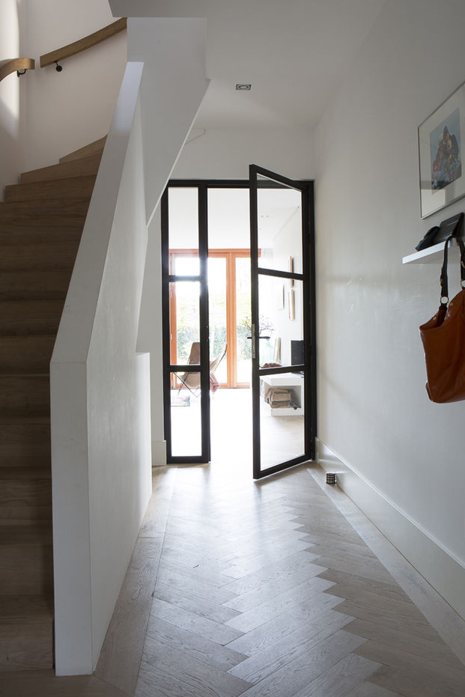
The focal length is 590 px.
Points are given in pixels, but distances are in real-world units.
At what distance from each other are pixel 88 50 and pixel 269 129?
160 centimetres

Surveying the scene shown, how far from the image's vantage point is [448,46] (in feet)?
7.42

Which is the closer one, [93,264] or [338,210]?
[93,264]

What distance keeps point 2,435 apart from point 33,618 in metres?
0.74

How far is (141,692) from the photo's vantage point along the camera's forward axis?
1.83m

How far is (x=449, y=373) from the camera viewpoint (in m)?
2.00

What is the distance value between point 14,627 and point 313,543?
159 centimetres

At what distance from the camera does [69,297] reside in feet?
6.57

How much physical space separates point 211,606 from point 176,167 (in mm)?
3655

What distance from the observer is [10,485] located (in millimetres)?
2221

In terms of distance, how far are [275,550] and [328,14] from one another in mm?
2828

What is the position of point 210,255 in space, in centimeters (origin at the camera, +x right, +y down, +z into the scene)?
(-43, -177, 1121)

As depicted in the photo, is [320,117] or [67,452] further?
[320,117]

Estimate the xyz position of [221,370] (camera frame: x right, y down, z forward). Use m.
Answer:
(-0.21, 0.43, 11.41)

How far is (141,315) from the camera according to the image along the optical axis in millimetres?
4186

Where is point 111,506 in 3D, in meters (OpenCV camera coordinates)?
(-0.47, 0.61, 2.31)

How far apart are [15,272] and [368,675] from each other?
8.06ft

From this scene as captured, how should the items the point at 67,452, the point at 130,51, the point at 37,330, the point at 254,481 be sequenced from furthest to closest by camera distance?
the point at 254,481
the point at 130,51
the point at 37,330
the point at 67,452

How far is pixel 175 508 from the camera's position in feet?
12.2

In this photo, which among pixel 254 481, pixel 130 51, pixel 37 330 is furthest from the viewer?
pixel 254 481

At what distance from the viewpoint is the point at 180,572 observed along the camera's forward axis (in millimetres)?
2725

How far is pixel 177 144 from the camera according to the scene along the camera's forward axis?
372cm

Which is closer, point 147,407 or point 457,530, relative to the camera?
point 457,530
